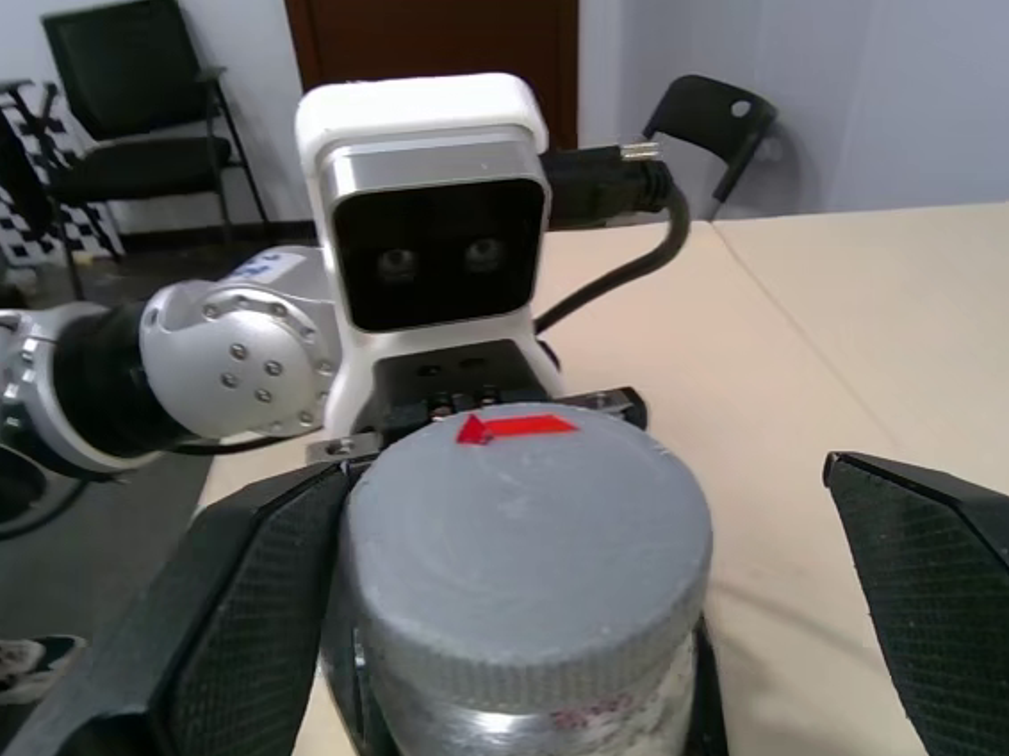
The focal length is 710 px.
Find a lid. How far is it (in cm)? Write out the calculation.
Position in the image: (532, 566)
Endpoints: (346, 557), (708, 557)
Size in pixels = 708 - 346 = 362 px
True size ≈ 4.3 cm
Depth = focal length * true size / size in pixels = 710 * 4.3 / 362 = 8.4 cm
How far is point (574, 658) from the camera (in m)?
0.072
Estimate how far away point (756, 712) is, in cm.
28.1
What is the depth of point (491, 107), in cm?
13.3
